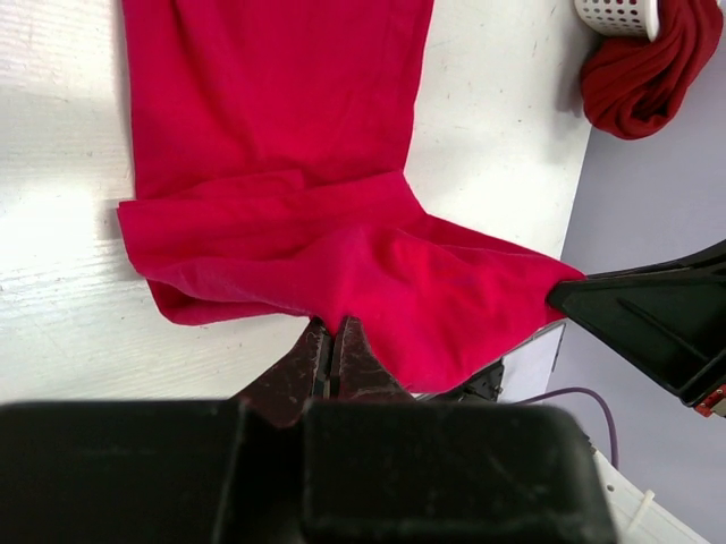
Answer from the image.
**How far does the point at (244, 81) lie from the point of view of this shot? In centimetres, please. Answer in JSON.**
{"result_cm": 24.9}

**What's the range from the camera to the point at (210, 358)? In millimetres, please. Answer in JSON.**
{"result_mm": 301}

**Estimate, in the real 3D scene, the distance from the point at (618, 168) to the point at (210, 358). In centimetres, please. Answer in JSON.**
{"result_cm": 61.5}

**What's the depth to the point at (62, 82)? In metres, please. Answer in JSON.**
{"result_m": 0.200}

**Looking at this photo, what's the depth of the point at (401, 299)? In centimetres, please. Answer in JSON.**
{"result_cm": 17.9}

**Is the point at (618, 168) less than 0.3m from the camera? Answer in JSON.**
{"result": false}

